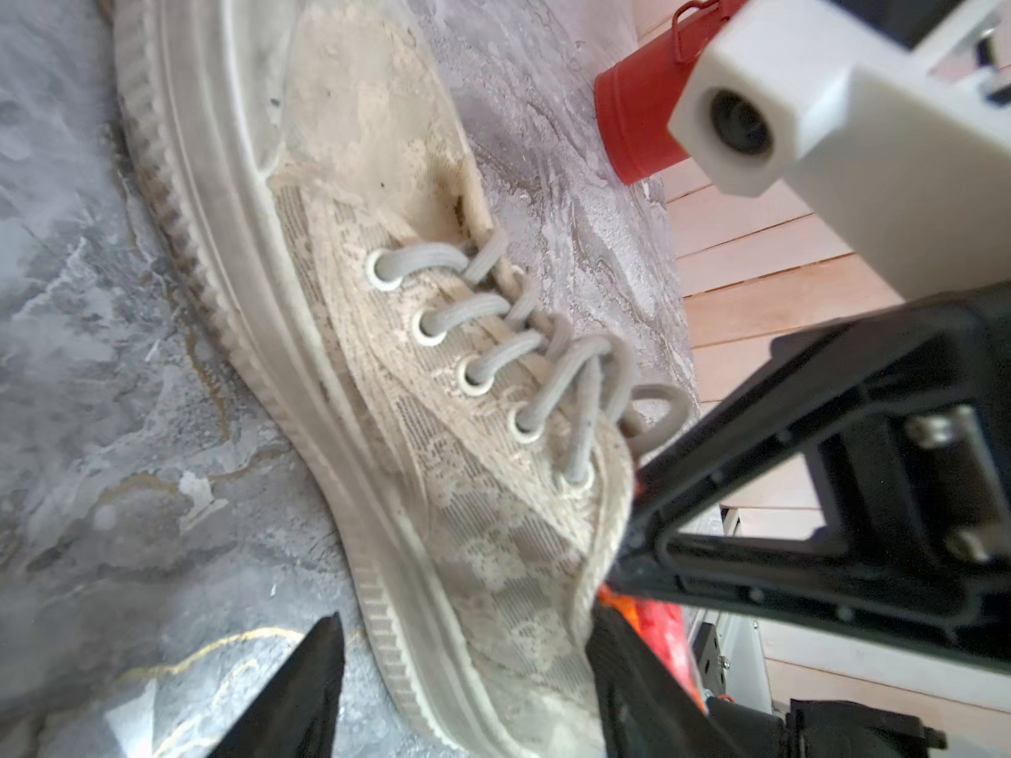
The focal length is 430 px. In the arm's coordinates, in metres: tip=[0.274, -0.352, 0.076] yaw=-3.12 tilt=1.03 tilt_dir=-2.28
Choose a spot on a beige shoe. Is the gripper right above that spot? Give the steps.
Beige shoe: pixel (444, 406)
Going straight down, the gripper lands at: (327, 589)
Gap right in the picture ≈ -0.012 m (as if seen from straight overhead; perspective puts the point's pixel right of the landing spot)
Gap up in the picture ≈ 0.045 m
Picture right, in the arm's axes = (cos(yaw), sin(yaw)) = (cos(-3.12), sin(-3.12)) = (-1.000, -0.022)
Picture up, in the arm's axes = (-sin(yaw), cos(yaw)) = (0.022, -1.000)
Move = gap right · picture right + gap up · picture up = -0.012 · (-1.000, -0.022) + 0.045 · (0.022, -1.000) = (0.013, -0.045) m
Goal = tip + move = (0.274, -0.352) + (0.013, -0.045) = (0.287, -0.397) m
Distance to move = √(0.013² + (-0.045)²) = 0.047 m
Lined up (within 0.02 m)? 0.047 ≥ 0.02, so no
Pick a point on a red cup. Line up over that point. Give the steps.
Red cup: pixel (638, 88)
Going straight down, the gripper lands at: (327, 589)
Gap right in the picture ≈ 0.209 m
Gap up in the picture ≈ 0.310 m
Picture right, in the arm's axes = (cos(yaw), sin(yaw)) = (cos(-3.12), sin(-3.12)) = (-1.000, -0.022)
Picture up, in the arm's axes = (-sin(yaw), cos(yaw)) = (0.022, -1.000)
Move = gap right · picture right + gap up · picture up = 0.209 · (-1.000, -0.022) + 0.310 · (0.022, -1.000) = (-0.202, -0.315) m
Goal = tip + move = (0.274, -0.352) + (-0.202, -0.315) = (0.072, -0.667) m
Distance to move = √((-0.202)² + (-0.315)²) = 0.374 m
Lined up to begin with (within 0.02 m)? 0.374 ≥ 0.02, so no
